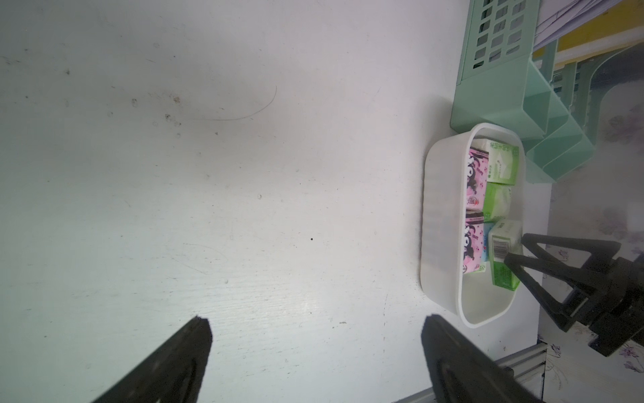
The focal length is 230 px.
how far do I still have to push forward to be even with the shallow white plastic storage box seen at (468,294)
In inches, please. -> 7.5 inches.
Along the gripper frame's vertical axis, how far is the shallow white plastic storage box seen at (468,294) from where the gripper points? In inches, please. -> 7.8 inches down.
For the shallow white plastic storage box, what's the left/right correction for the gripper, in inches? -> 9.3 inches to the right.
